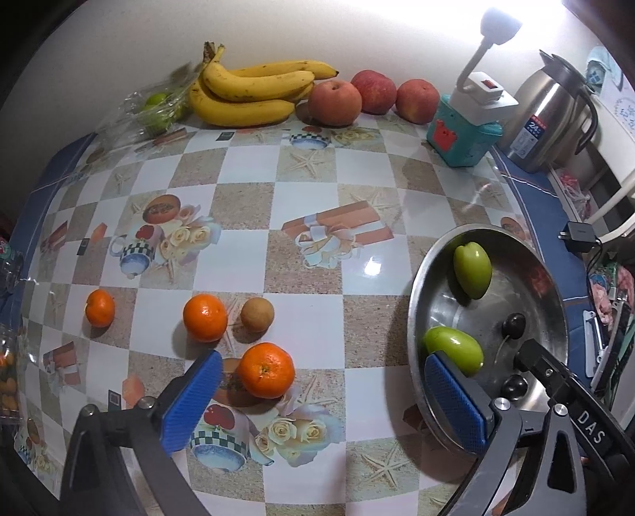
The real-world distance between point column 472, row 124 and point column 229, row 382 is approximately 36.7 cm.
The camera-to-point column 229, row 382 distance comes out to 17.3 cm.
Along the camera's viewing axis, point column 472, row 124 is 20.3 cm out.
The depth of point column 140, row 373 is 16.4 cm.
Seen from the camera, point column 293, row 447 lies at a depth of 15.8 cm.
